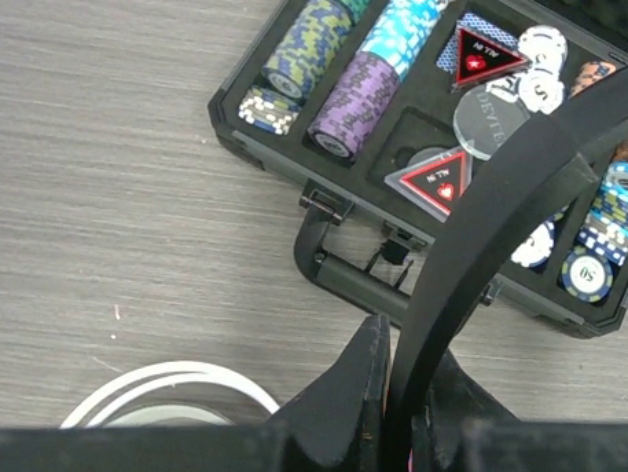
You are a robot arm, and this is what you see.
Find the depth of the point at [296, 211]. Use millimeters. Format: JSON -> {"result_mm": 472}
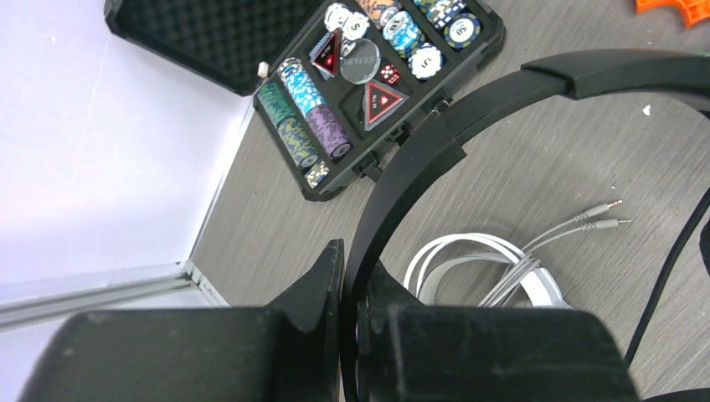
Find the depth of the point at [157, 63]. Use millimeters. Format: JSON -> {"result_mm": 518}
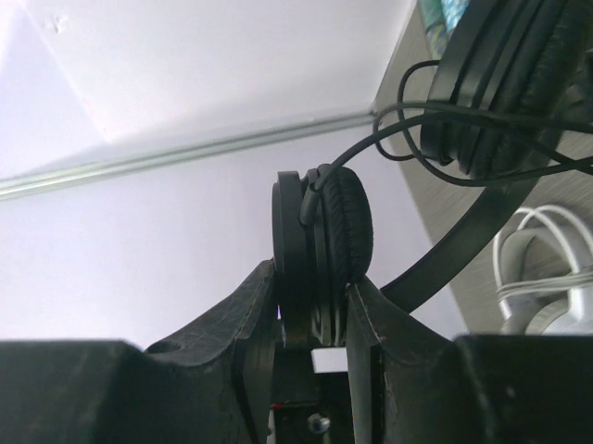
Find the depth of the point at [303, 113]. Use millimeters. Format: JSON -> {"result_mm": 933}
